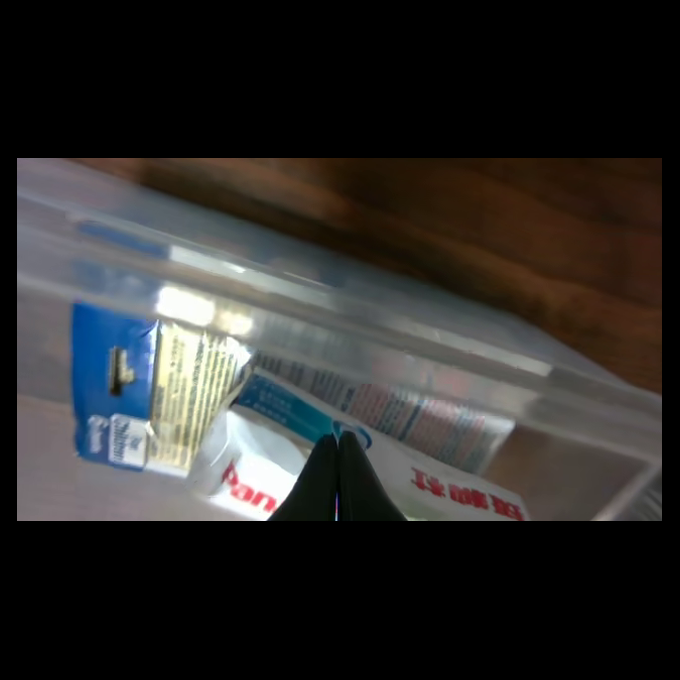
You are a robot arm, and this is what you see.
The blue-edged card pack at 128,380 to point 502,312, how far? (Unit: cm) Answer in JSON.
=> {"value_cm": 15.5}
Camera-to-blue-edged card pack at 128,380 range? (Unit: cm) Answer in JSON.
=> {"value_cm": 12.0}
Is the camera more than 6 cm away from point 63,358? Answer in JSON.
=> {"value": true}
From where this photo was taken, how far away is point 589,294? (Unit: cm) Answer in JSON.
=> {"value_cm": 14.3}
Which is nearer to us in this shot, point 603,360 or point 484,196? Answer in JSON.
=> {"value": "point 484,196"}
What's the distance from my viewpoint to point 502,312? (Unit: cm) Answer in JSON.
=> {"value_cm": 14.6}
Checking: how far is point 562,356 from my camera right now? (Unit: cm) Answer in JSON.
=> {"value_cm": 15.1}
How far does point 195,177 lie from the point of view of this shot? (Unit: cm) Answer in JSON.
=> {"value_cm": 11.9}
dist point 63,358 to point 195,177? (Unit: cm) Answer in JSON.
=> {"value_cm": 10.5}
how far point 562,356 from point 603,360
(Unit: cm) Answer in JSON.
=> {"value_cm": 2.4}
